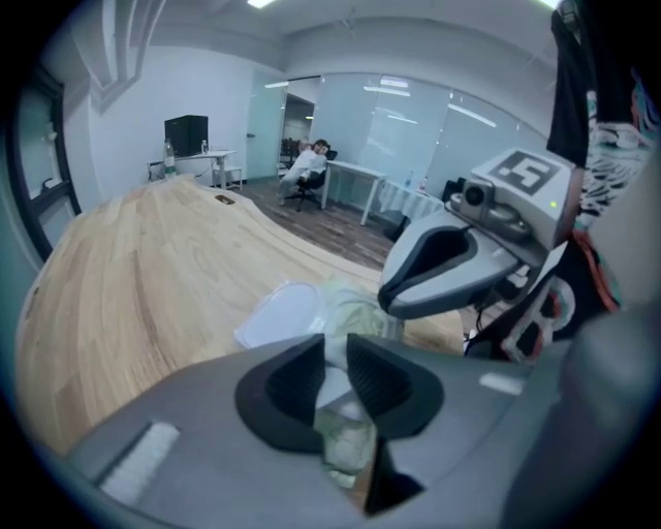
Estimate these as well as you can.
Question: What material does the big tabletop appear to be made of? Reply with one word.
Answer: Wood

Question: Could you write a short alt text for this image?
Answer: Two grippers work at the edge of a table in a bright room with glass partitions.

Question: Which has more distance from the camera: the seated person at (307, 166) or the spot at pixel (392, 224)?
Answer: spot at pixel (392, 224)

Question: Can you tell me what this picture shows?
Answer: A fisheye view over a gripper's dark jaws shows a wooden tabletop with a clear plastic container, a second gripper on the right, and an office-like room with glass walls and someone seated in the background.

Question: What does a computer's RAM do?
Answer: It temporarily holds the data and programs the computer is currently using so they can be reached quickly.

